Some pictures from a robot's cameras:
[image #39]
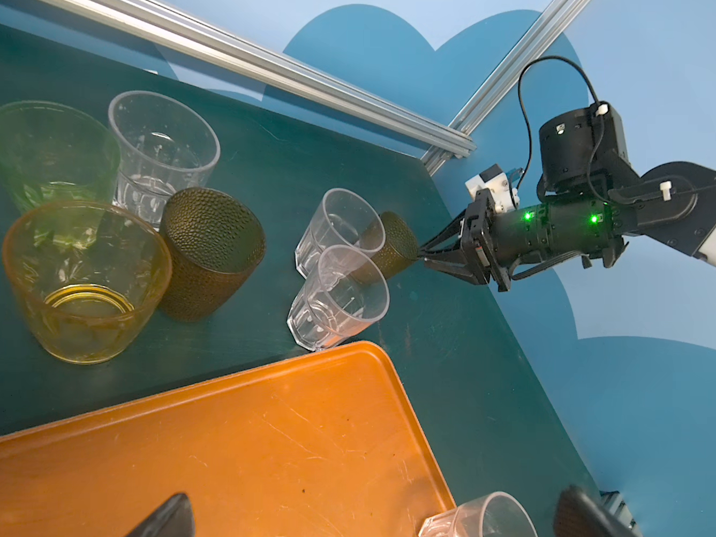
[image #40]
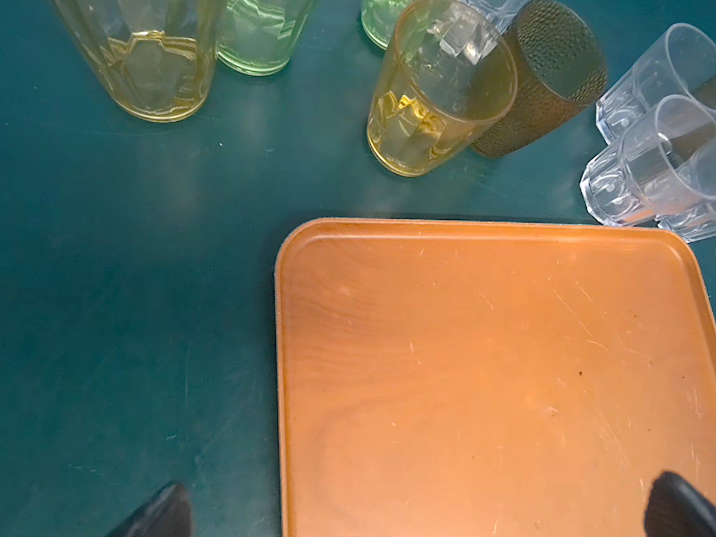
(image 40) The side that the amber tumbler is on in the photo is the right.
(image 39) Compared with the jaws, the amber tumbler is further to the left in the image.
